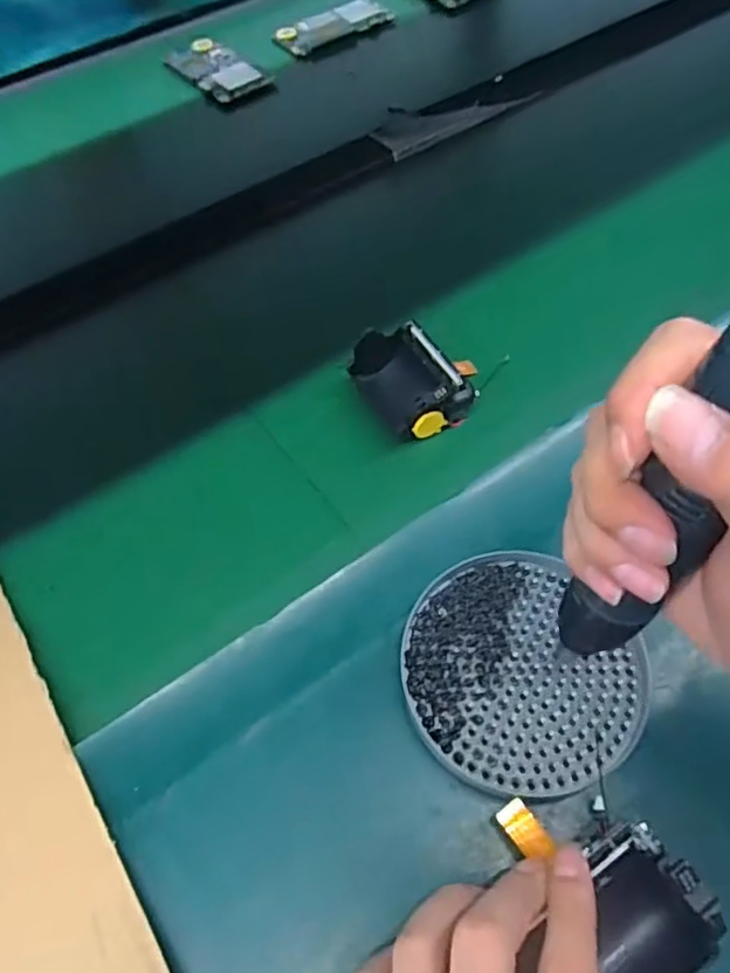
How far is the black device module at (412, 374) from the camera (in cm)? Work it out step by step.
Opposite edges: (357, 342), (462, 421)
Real size ≈ 8.2 cm
Apparent size = √((462 − 357)² + (421 − 342)²) = 131 px
Focal length ≈ 690 px
Depth = focal length × real size ÷ apparent size = 690 × 8.2 ÷ 131 = 43.2 cm
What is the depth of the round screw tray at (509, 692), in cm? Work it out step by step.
Opposite edges: (400, 675), (649, 675)
Real size ≈ 12.0 cm
Apparent size = 649 − 400 = 249 px
Depth = focal length × real size ÷ apparent size = 690 × 12.0 ÷ 249 = 33.3 cm
